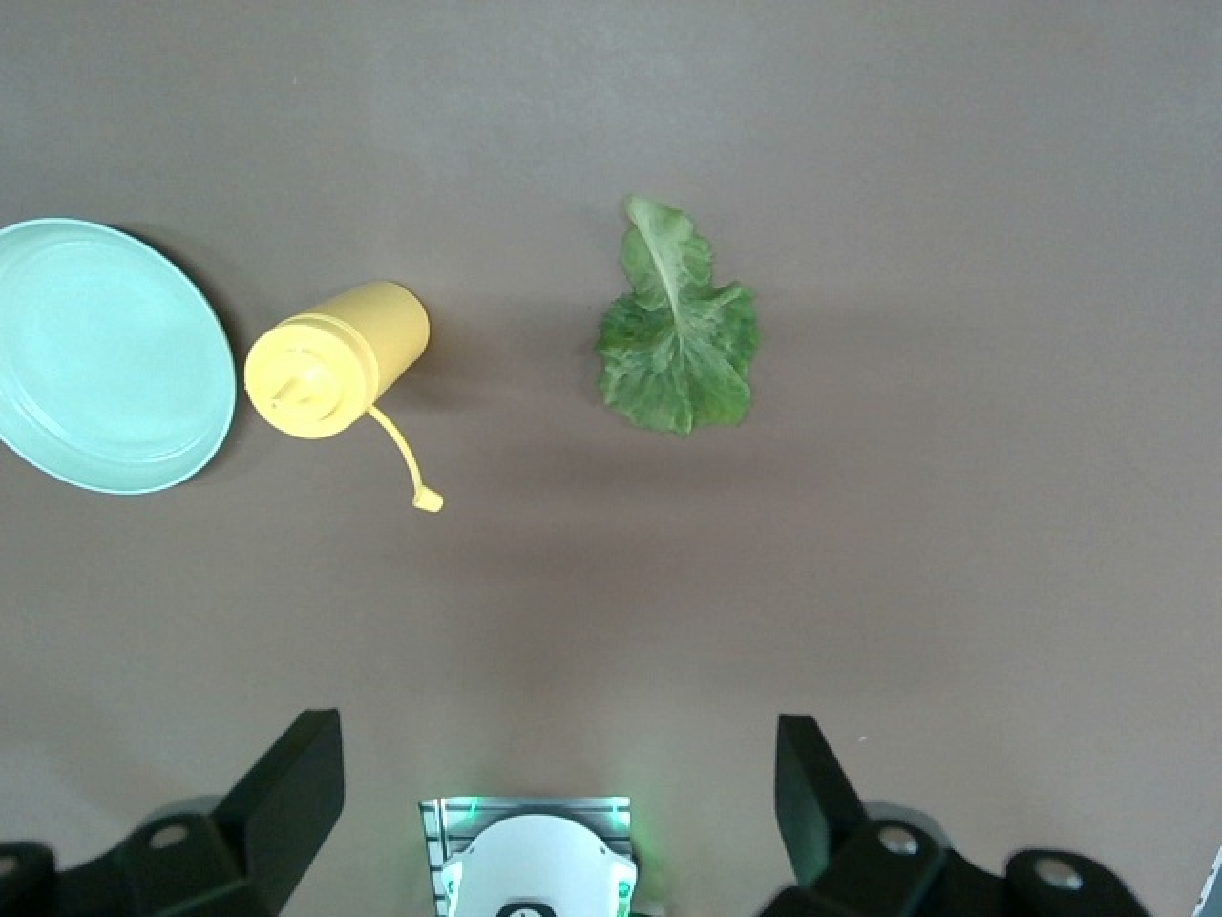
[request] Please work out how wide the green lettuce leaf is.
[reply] ~10.6 centimetres.
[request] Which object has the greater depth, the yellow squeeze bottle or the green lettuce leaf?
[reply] The green lettuce leaf.
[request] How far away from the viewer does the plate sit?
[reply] ~53.8 centimetres.
